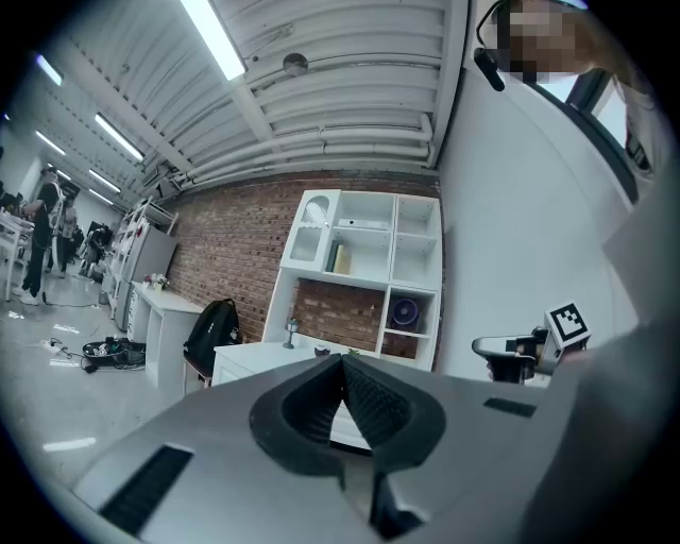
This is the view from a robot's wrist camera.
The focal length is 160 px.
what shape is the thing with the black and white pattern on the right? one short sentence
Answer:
It's shaped like a cube.
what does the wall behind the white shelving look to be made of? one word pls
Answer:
Brick
Compare point <447, 141> with point <472, 319>: which one is closer to the camera?
Answer:
Point <472, 319>
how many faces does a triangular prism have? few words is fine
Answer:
Five faces
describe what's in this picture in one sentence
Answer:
A wide fisheye view past a gripper's dark fingers shows a bright workspace with white shelving and desks, a black backpack, a person at the upper right and more people in the background on the left.
Depth reading at the spot seen at <404, 311>? Give it in m.
Answer:
Around 0.889 metres
